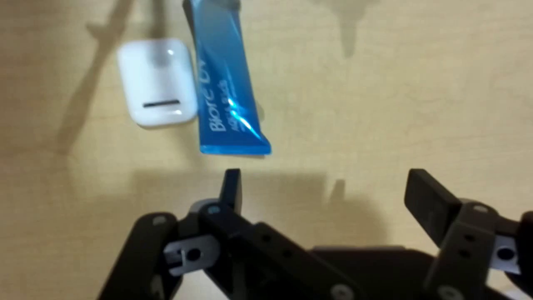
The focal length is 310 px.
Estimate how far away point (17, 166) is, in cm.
20.5
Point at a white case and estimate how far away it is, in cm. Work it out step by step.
Pixel: (156, 83)
Edge pixels: (150, 39), (164, 125)
Apparent size = sqrt((164 - 150)^2 + (125 - 39)^2) = 87 px
Actual size ≈ 5.3 cm
Distance from the camera = focal length * actual size / apparent size = 310 * 5.3 / 87 = 18.9 cm
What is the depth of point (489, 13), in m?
0.24
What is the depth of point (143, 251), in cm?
9.2
